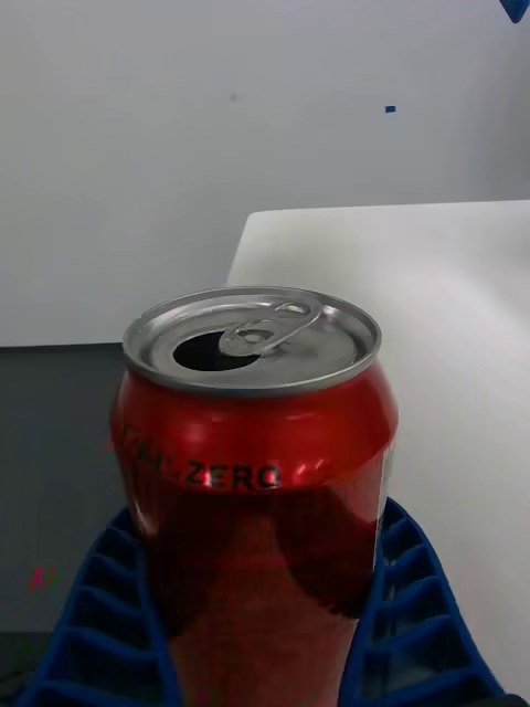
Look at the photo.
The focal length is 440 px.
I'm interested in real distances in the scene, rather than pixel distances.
Operator: Tell me how far it is between the spot at pixel (81, 548) and the spot at pixel (257, 207).
Robot: about 4.2 feet
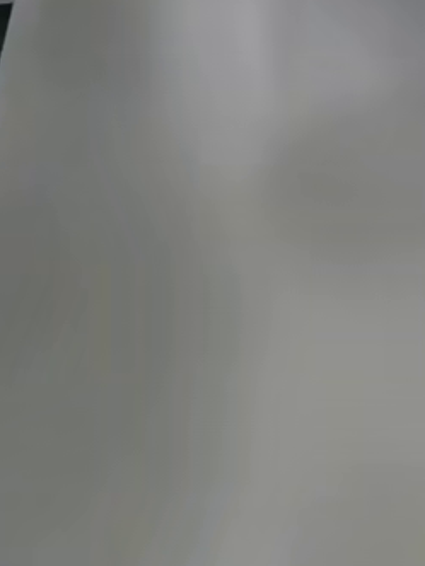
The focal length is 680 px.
Operator: Tell me how far it is between the spot at pixel (325, 287) and the spot at pixel (186, 331).
Robot: about 0.3 feet
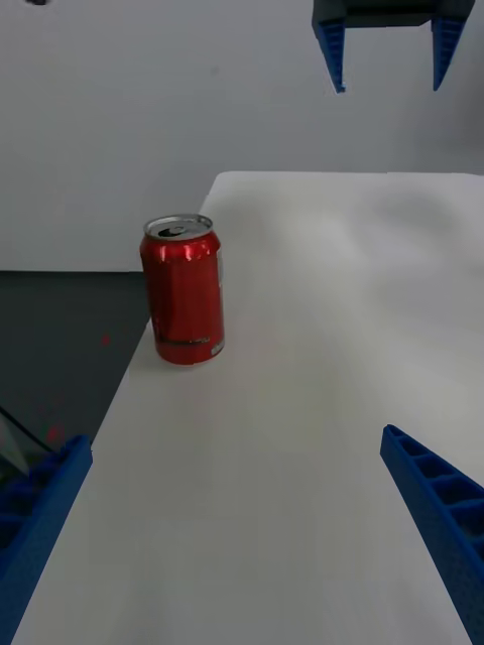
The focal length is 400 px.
Operator: Tell me how far it is between the spot at pixel (143, 87) and the can at (182, 289).
Robot: about 5.6 feet
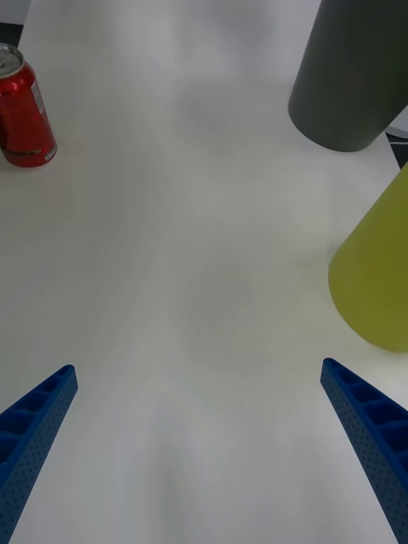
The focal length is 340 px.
Operator: Tell me how far it is between the can at (25, 108) and the spot at pixel (281, 303).
Robot: about 1.2 feet
